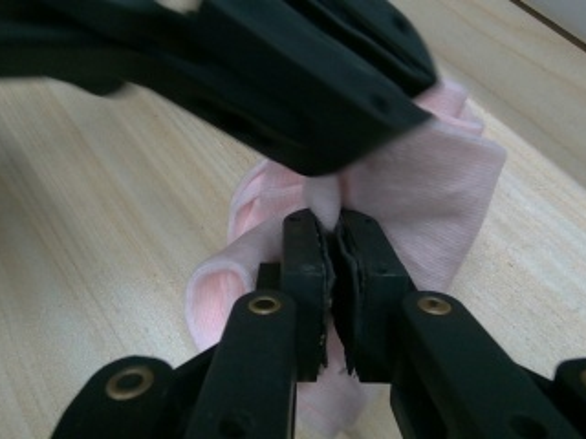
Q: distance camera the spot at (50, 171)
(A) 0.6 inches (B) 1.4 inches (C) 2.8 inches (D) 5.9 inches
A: (D) 5.9 inches
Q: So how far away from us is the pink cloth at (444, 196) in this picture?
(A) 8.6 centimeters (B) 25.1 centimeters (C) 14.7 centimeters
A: (A) 8.6 centimeters
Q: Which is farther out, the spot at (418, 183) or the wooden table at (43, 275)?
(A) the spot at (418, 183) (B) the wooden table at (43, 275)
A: (B) the wooden table at (43, 275)
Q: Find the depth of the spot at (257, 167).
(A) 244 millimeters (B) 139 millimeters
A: (B) 139 millimeters
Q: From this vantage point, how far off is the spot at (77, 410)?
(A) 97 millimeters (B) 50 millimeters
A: (B) 50 millimeters
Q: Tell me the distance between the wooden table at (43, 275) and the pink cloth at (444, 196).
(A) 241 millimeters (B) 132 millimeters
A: (B) 132 millimeters
